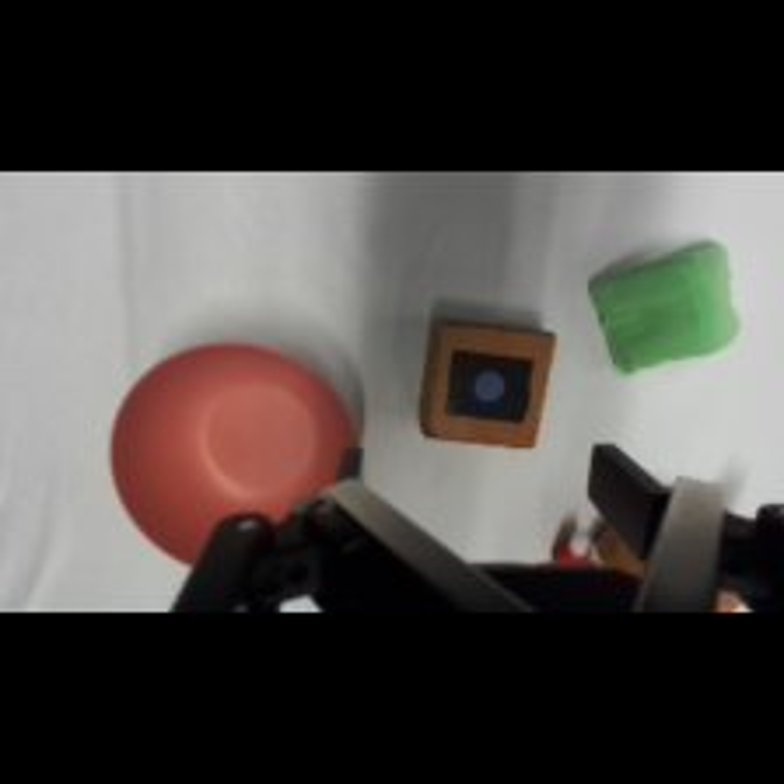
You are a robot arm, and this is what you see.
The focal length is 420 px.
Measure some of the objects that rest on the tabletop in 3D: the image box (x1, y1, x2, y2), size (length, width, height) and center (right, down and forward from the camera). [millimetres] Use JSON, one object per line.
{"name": "green cloth", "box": [592, 242, 738, 374], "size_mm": [86, 76, 51], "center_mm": [203, -62, 313]}
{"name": "red bowl", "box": [112, 346, 357, 564], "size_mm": [166, 145, 56], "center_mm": [-117, 38, 325]}

